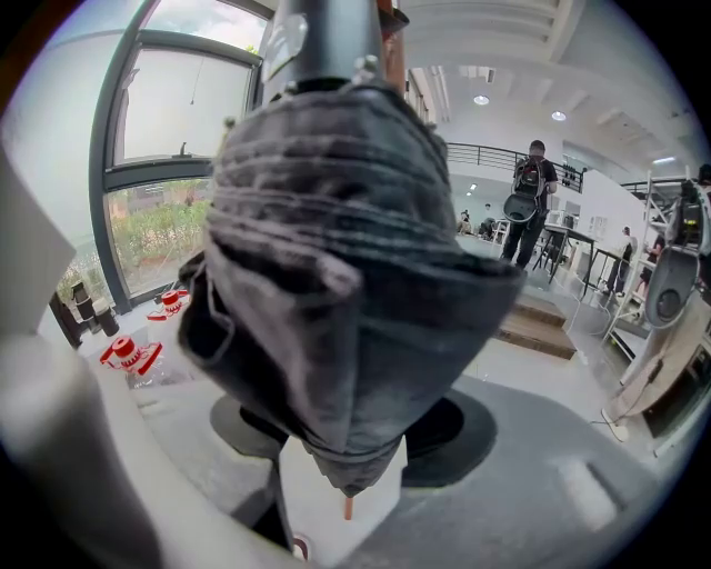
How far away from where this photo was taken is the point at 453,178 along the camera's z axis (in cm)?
497.2

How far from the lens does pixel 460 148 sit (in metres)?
4.522

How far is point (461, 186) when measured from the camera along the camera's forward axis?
16.195ft

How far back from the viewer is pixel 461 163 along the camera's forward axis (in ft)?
15.654

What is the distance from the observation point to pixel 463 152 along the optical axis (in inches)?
178.63

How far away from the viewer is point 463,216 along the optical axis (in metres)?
4.998

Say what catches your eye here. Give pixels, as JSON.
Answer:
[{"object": "folded umbrella", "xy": [346, 256]}]

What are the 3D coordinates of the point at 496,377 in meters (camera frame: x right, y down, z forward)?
(0.853, 0.577, 0.730)

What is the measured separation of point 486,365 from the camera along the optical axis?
0.814m

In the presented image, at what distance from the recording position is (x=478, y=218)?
477.4 centimetres
